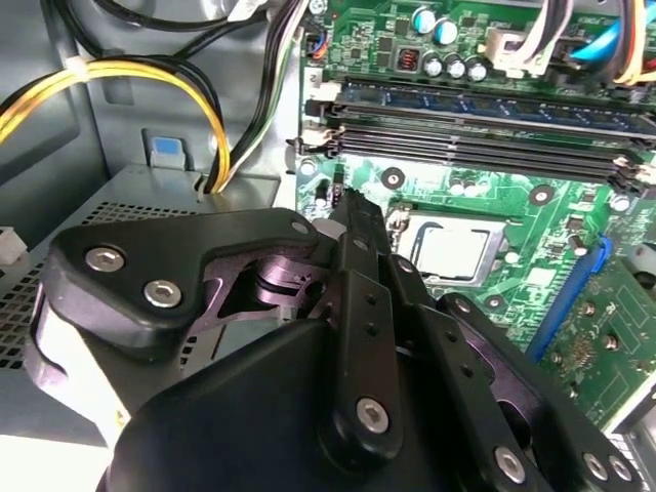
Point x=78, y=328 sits 69 mm from the camera.
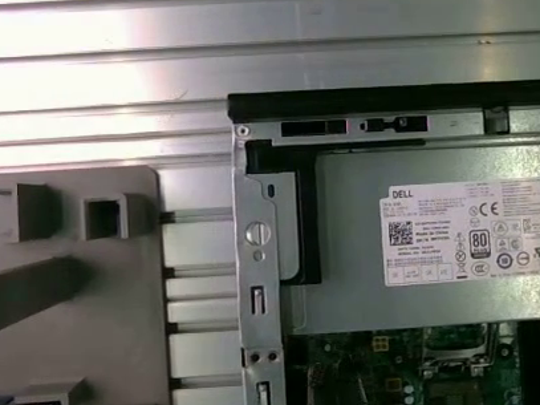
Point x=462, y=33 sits 379 mm from the camera.
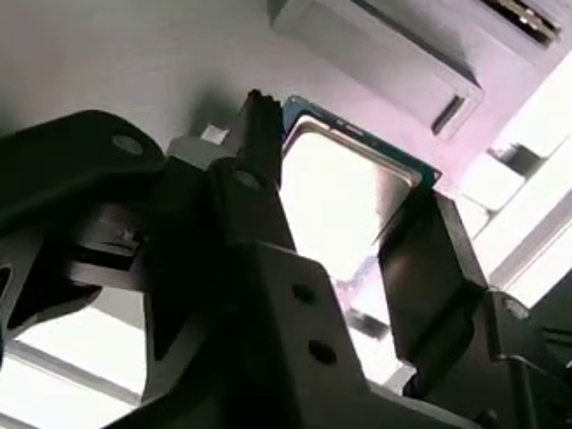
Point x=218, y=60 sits 191 mm from the camera.
